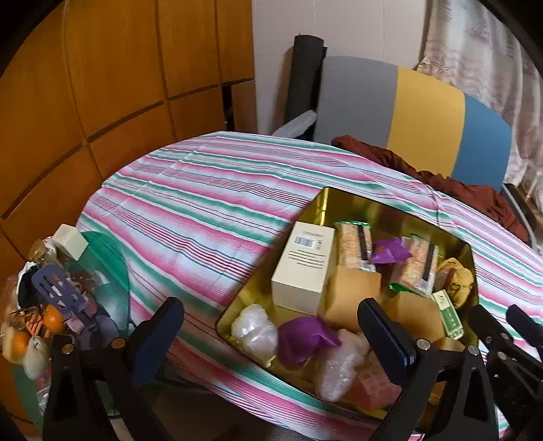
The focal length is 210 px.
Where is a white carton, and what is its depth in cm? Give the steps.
Pixel: (303, 264)
Edge pixels: (279, 260), (327, 273)
Span in the image = √((327 − 279)² + (273 − 260)²) = 50 px
Real span ≈ 5.2 cm
Distance from the camera = focal length × real span ÷ span in the image = 210 × 5.2 ÷ 50 = 21.8 cm
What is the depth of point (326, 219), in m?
0.34
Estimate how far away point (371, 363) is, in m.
0.15
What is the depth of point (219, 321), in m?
0.18
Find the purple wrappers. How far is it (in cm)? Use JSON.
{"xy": [301, 336], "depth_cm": 17.2}
